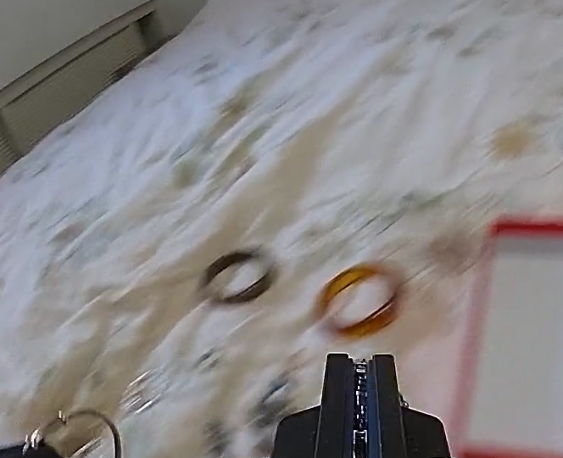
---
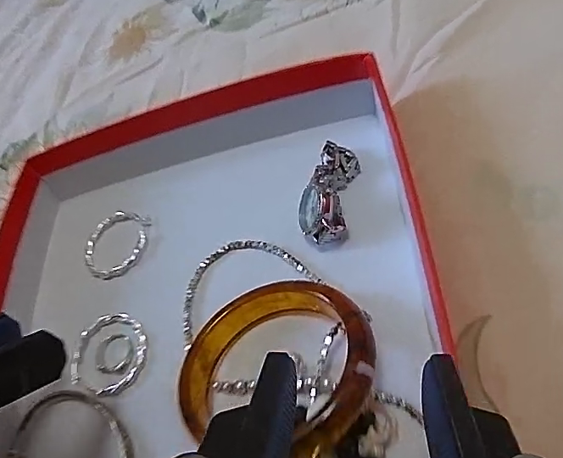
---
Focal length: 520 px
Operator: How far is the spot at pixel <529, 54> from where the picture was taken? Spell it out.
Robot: twenty-four centimetres
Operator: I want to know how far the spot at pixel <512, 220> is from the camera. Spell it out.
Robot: nineteen centimetres
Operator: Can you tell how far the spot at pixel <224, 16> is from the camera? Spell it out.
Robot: forty centimetres
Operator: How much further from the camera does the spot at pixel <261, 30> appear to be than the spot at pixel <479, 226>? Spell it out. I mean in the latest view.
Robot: seventeen centimetres
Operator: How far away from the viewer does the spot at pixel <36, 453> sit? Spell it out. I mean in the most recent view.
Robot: twenty-one centimetres
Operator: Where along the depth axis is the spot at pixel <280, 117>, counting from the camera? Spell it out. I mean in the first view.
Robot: eighty-one centimetres
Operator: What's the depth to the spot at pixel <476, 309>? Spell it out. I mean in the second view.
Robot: eighteen centimetres
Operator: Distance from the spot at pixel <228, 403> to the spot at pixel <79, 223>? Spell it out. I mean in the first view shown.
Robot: forty-five centimetres
